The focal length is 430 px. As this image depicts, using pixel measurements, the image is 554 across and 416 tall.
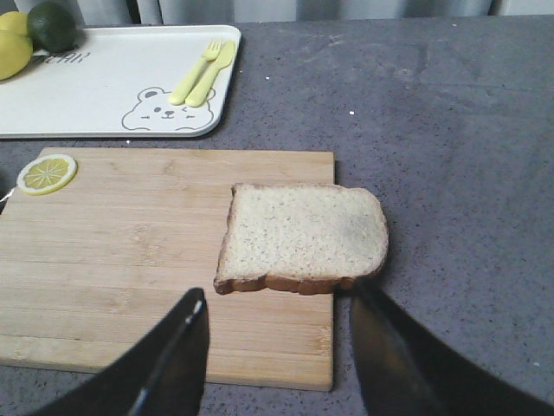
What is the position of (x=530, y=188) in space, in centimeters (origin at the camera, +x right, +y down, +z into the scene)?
(24.7, -0.9, 41.5)

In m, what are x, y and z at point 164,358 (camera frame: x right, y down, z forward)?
(-0.020, 0.029, 0.078)

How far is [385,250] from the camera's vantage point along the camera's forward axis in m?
0.340

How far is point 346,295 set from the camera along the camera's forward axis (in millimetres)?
353

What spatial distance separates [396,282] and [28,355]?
290 mm

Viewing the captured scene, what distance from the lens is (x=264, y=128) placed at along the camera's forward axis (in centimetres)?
50.5

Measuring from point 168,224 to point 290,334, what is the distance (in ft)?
0.509

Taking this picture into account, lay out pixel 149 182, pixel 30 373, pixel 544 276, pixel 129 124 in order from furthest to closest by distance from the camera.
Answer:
pixel 129 124, pixel 149 182, pixel 544 276, pixel 30 373

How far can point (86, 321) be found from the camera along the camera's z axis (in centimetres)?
33.2

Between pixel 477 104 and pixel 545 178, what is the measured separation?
0.427ft

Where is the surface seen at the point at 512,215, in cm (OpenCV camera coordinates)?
(21.8, 1.6, 39.4)

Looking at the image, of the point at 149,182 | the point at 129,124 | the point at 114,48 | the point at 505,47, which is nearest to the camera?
the point at 149,182

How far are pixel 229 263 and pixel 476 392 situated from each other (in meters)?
0.287

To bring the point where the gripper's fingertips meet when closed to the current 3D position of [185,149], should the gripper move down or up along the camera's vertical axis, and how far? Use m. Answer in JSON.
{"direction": "up", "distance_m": 0.085}

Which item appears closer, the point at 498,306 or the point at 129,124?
the point at 498,306

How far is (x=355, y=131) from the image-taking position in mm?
492

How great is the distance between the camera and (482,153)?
1.484ft

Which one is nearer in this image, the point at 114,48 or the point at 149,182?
the point at 149,182

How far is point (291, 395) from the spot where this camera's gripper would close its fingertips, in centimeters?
21.1

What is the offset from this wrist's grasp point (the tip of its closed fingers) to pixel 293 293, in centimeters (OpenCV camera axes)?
(1.2, 4.4, 22.3)

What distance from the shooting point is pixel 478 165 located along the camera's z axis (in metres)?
0.441

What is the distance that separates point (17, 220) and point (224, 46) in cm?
36.8

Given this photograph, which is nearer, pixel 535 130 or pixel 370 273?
pixel 370 273

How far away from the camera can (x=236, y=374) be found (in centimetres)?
29.8

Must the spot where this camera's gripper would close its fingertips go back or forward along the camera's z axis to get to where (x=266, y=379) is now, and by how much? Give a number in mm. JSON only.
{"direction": "forward", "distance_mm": 179}

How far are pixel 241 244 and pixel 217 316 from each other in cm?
6.0

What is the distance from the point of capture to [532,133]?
0.469m
